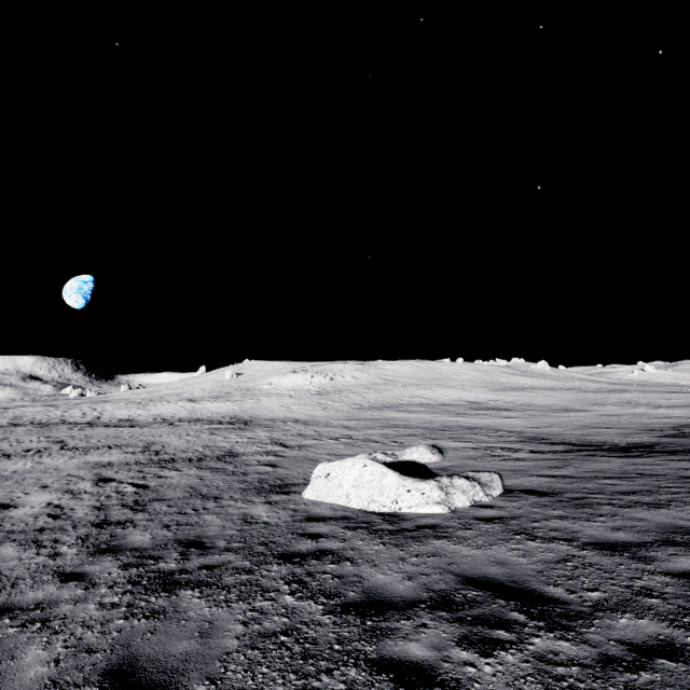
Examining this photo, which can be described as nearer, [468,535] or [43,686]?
[43,686]

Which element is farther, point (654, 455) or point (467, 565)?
point (654, 455)

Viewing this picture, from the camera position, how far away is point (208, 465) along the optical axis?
15.5 meters

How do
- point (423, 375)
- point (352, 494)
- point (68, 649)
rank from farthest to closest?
1. point (423, 375)
2. point (352, 494)
3. point (68, 649)

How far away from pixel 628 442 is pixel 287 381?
4989cm

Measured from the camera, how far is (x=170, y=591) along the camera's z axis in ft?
16.6

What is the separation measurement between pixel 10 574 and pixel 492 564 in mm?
8201

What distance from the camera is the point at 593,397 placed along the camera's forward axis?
4472 cm

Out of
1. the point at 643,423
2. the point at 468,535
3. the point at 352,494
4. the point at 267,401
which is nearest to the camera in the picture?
the point at 468,535

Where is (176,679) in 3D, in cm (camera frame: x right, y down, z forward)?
(-160, 318, 327)

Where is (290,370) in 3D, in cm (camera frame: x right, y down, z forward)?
(-1084, 504, 6869)

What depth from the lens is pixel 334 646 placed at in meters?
3.59

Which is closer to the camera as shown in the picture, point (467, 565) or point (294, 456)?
point (467, 565)

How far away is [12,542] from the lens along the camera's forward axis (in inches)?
303

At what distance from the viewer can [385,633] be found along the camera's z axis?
3.74 m

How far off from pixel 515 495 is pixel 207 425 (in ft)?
91.3

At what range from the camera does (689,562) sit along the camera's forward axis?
4777 mm

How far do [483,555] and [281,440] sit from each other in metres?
17.7

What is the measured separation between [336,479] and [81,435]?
2631 cm

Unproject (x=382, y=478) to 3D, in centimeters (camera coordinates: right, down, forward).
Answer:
(98, 349, 905)

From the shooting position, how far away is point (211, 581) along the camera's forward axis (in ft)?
17.3

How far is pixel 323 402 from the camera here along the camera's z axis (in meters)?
46.0

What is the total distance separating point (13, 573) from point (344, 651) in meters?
6.51
